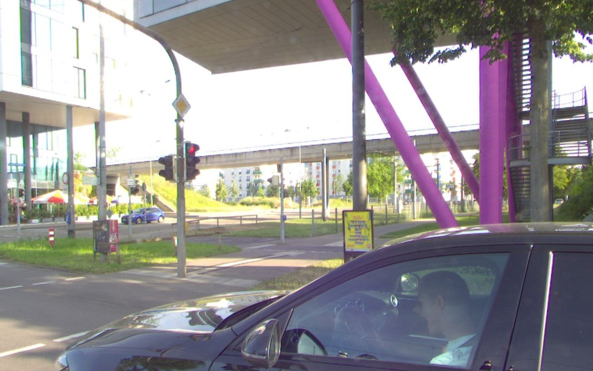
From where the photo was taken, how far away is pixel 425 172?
19281 mm

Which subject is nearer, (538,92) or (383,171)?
(538,92)

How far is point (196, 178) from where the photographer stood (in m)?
10.1

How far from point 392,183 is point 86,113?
39.8 m

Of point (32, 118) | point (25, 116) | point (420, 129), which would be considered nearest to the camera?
point (420, 129)

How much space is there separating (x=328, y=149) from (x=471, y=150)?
13.1 m

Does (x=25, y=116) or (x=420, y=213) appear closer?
(x=420, y=213)

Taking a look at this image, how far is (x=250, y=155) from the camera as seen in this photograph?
49736 mm

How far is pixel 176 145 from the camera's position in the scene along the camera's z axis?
10.2 meters

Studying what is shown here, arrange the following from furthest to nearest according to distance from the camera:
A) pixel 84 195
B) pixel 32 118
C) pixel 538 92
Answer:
pixel 84 195
pixel 32 118
pixel 538 92

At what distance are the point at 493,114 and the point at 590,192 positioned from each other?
17701 mm

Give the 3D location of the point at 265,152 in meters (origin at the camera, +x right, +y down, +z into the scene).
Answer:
(-3.44, -3.40, 48.80)

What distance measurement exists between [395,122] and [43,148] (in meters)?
45.3

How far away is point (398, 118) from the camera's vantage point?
2014 cm

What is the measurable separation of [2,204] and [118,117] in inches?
551

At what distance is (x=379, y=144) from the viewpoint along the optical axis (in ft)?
139

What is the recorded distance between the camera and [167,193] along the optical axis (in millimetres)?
68722

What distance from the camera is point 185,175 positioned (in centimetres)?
1002

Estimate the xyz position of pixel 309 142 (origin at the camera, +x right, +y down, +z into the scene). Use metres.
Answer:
(1.26, -4.23, 46.46)

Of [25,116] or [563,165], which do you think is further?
[25,116]

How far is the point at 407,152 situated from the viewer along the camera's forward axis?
19616mm

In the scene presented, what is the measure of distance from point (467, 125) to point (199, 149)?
33.4m

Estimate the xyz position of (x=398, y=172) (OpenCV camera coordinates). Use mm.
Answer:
(13557, -1552, 60998)
